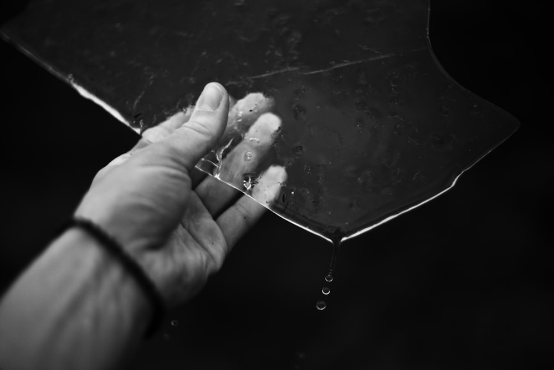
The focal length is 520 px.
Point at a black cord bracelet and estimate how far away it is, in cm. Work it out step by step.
Location: (128, 266)
Edge pixels: (80, 217), (163, 315)
Span in pixels = √((163 − 80)² + (315 − 217)²) = 128 px
Actual span ≈ 6.5 cm
Depth = focal length × actual span / span in pixels = 520 × 6.5 / 128 = 26.4 cm
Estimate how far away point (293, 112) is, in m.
0.34
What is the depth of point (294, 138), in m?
0.34
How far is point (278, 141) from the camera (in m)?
0.34
